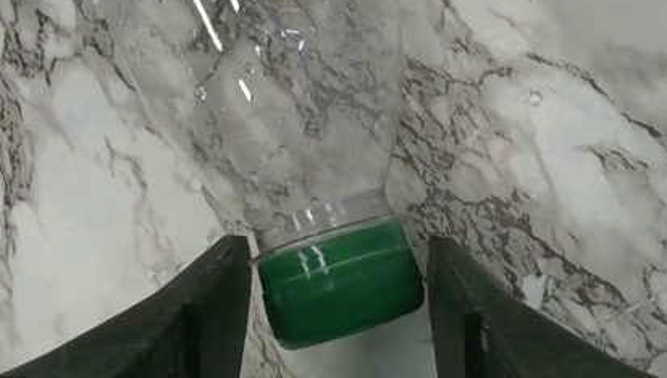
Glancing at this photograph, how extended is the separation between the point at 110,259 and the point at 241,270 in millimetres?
71

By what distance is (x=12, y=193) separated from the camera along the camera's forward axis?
207 mm

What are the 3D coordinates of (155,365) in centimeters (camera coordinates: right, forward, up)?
(-2.2, 8.7, -2.1)

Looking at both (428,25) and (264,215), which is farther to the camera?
(428,25)

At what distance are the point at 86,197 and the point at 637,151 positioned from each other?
0.146 m

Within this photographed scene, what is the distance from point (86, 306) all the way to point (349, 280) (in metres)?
0.099

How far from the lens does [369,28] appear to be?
0.140 meters

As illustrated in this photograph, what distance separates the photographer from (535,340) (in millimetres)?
88

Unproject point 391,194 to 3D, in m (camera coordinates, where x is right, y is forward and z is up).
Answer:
(0.015, 0.175, -0.001)

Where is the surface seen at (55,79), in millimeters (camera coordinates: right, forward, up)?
(-80, 206, 32)

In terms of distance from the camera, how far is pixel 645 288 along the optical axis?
15.7 centimetres

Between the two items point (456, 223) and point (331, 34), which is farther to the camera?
point (456, 223)

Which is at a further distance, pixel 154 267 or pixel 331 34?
pixel 154 267

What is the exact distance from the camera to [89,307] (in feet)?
0.647

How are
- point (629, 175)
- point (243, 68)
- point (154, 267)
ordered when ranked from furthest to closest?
point (154, 267)
point (629, 175)
point (243, 68)

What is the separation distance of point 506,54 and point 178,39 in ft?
0.262

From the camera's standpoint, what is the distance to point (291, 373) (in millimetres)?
179

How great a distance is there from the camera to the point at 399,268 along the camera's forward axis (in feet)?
0.438

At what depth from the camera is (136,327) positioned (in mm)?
98

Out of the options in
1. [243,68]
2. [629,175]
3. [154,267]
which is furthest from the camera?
[154,267]

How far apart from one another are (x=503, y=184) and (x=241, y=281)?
0.067 m

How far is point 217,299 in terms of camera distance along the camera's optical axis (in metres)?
0.119

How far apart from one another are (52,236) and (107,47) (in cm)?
5.6
